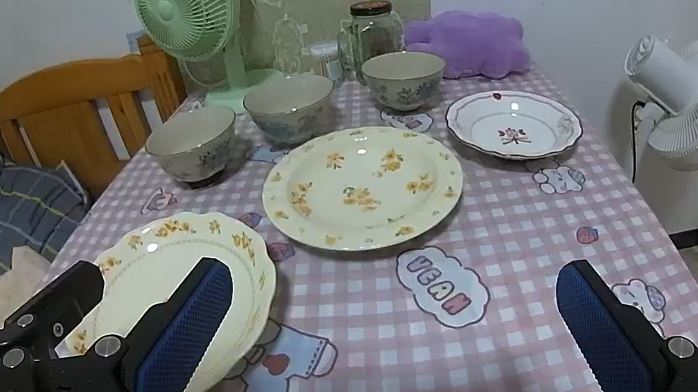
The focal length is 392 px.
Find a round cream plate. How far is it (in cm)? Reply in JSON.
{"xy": [362, 185], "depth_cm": 43.4}
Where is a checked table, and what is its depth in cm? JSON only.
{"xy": [523, 261], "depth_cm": 32.8}
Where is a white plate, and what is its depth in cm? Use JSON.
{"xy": [515, 132], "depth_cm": 50.5}
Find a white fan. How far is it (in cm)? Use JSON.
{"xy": [692, 103], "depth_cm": 57.7}
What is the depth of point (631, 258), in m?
0.308
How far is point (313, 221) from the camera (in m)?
0.367
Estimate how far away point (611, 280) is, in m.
0.293
